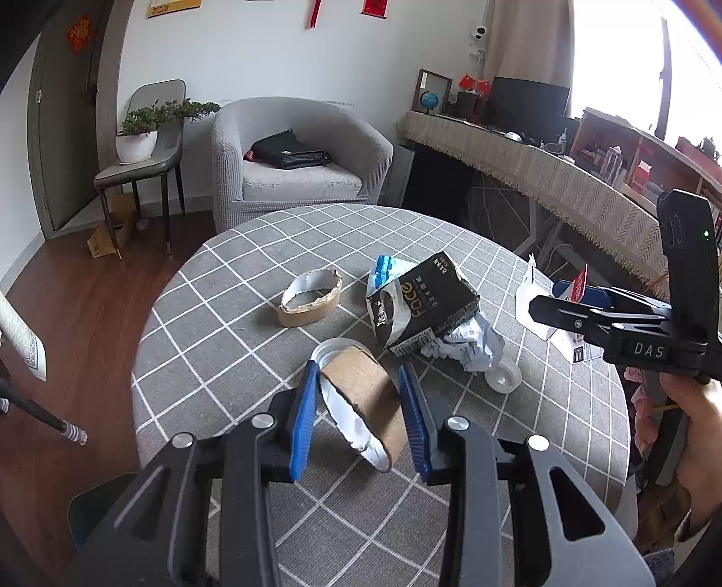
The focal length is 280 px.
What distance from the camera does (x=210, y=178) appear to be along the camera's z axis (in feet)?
4.25

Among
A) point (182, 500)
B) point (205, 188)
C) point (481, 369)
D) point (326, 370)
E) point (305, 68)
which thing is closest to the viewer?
point (182, 500)

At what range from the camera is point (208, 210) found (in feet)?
4.66

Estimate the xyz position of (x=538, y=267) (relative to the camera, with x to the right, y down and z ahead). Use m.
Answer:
(0.808, -0.144, 1.058)

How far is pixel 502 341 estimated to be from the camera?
17.9 centimetres

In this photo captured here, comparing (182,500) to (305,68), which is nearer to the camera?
(182,500)

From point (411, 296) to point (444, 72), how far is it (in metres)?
1.84

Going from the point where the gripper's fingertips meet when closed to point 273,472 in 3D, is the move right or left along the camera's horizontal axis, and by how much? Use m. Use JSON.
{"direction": "left", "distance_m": 0.023}

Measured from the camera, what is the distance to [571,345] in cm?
17.1

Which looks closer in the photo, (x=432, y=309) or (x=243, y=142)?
(x=432, y=309)

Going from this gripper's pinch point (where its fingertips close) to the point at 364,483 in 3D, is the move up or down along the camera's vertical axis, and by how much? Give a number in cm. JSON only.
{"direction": "down", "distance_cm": 6.1}

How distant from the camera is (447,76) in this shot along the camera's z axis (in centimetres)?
126.6

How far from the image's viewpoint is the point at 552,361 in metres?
0.21

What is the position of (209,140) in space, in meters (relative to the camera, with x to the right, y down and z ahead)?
(-0.796, -0.844, 1.142)

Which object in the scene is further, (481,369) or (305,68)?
(305,68)

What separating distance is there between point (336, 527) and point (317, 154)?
1265 millimetres

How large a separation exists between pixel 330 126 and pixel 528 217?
1.10 m

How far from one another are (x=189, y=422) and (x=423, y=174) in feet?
5.24

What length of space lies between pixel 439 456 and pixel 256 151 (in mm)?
1357

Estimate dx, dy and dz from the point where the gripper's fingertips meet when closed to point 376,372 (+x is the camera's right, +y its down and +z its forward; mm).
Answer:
(8, -4, -16)

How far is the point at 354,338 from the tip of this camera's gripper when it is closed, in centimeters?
7.0

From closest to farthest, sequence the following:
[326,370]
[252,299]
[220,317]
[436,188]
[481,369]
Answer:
[326,370]
[481,369]
[220,317]
[252,299]
[436,188]

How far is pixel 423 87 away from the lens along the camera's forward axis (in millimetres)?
1289

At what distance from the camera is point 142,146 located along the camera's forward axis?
80.7 centimetres

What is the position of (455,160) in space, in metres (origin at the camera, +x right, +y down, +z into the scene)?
(0.575, -0.819, 1.427)

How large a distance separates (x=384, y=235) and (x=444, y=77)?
5.505 feet

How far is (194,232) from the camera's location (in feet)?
4.02
